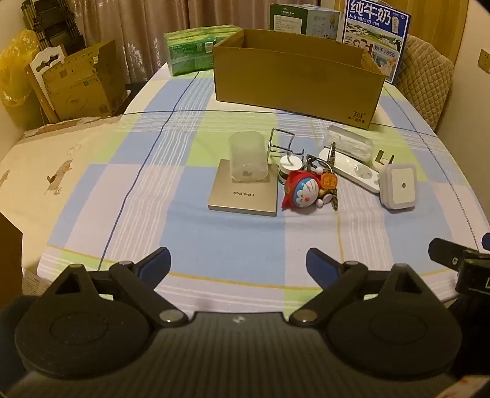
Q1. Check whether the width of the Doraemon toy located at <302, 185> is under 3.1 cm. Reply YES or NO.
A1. NO

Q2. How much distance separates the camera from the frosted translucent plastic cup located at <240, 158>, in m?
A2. about 0.309 m

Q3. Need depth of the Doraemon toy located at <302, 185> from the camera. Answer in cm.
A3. about 26.1 cm

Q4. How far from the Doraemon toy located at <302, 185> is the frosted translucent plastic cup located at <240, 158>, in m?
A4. about 0.095 m

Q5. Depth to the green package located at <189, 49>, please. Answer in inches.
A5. about 20.7 in

